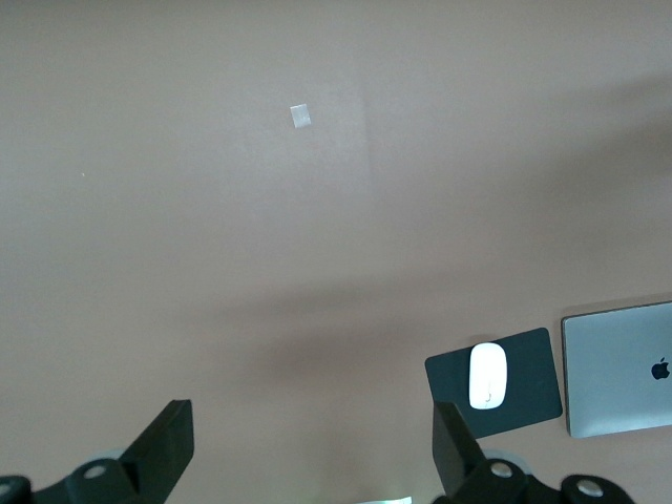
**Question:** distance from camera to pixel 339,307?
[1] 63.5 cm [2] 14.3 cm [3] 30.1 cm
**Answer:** [1] 63.5 cm

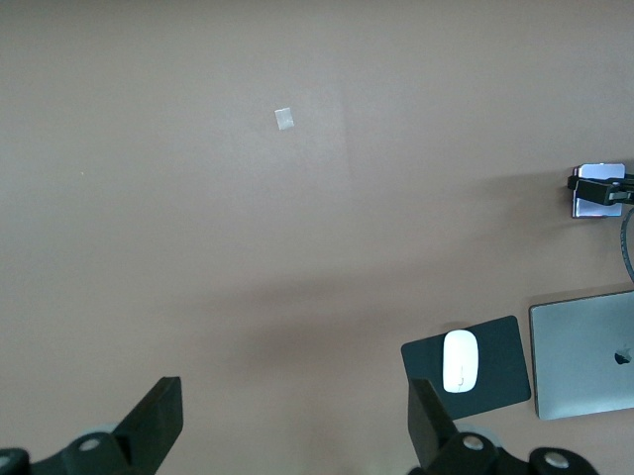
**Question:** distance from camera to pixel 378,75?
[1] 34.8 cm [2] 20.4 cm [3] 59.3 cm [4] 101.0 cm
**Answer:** [3] 59.3 cm

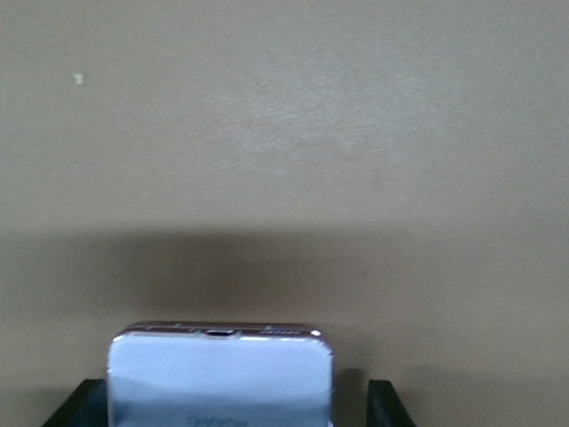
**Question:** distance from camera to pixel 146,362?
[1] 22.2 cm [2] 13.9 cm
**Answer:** [2] 13.9 cm

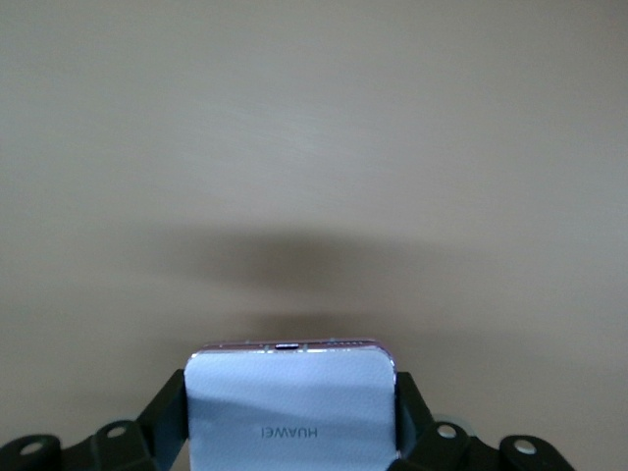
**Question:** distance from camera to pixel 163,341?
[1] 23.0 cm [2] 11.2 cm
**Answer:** [1] 23.0 cm

